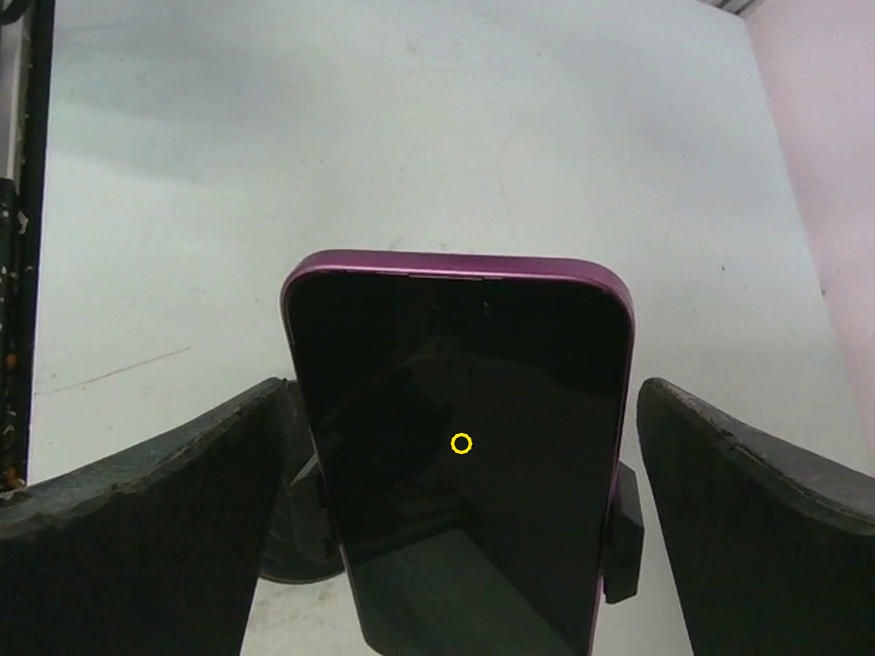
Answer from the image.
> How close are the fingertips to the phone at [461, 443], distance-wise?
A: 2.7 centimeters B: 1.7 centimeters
B
